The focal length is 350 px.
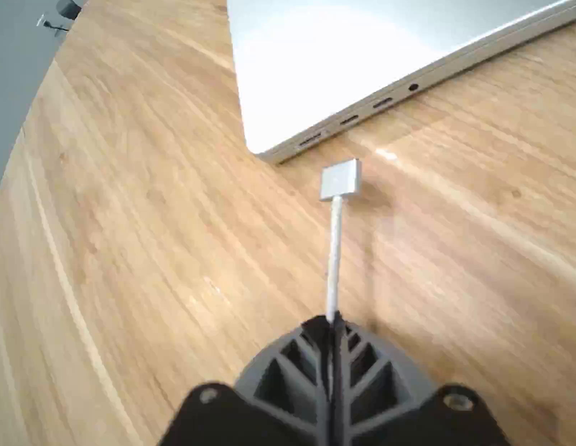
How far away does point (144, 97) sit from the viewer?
0.838 ft

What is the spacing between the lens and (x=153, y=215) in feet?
0.706

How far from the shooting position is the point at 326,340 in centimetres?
10.3

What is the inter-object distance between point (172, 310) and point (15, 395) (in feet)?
0.866

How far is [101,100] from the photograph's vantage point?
0.990ft

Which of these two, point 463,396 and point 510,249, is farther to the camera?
point 510,249

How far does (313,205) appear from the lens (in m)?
0.150

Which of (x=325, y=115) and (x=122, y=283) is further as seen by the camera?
(x=122, y=283)

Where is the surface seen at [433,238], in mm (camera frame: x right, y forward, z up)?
(51, 118, -5)

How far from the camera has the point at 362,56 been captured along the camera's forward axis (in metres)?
0.133

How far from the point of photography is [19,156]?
1.397 ft

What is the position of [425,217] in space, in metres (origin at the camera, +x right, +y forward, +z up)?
(0.049, 0.121, 0.002)

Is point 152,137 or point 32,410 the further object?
point 32,410

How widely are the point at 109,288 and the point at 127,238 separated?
35 millimetres

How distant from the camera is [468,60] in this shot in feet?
0.378

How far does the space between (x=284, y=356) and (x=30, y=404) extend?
0.322m

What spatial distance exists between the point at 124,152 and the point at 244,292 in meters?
0.157
